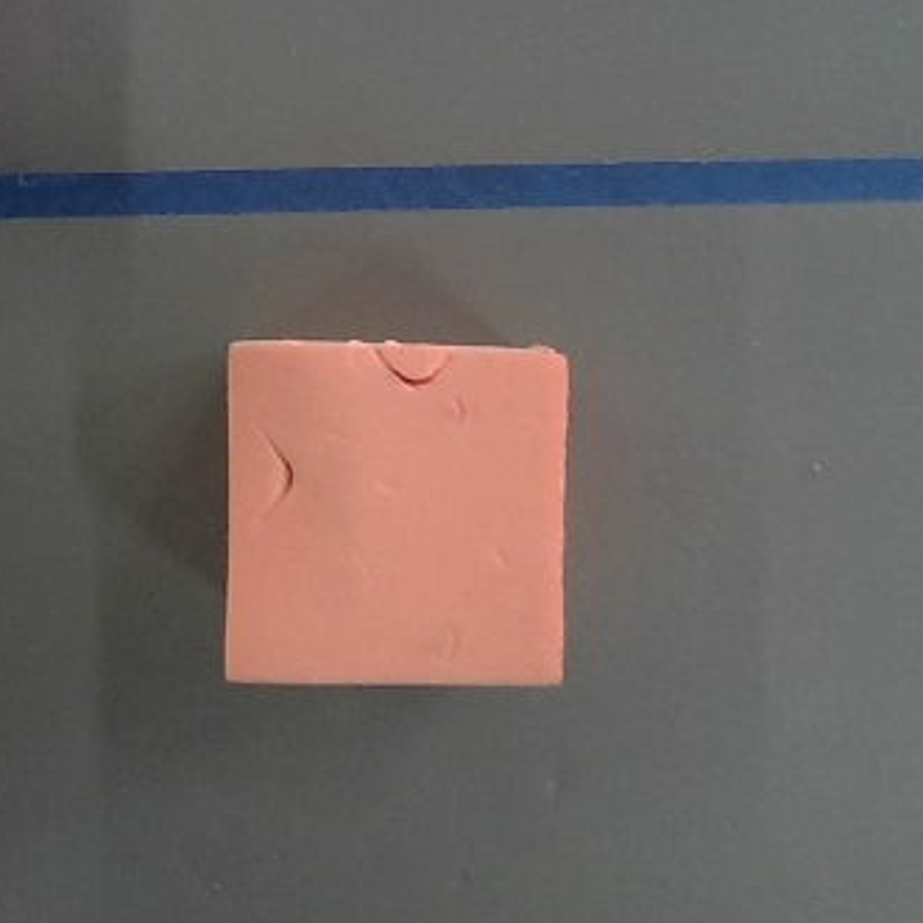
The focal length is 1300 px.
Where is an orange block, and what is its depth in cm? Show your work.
Pixel: (394, 464)
Endpoints: (394, 681), (399, 343)
Apparent size = √((399 − 394)² + (681 − 343)²) = 338 px
Actual size ≈ 6.0 cm
Depth = focal length × actual size / apparent size = 1300 × 6.0 / 338 = 23.1 cm
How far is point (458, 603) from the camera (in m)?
0.23
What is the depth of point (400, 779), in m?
0.29
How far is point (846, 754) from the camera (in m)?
0.30
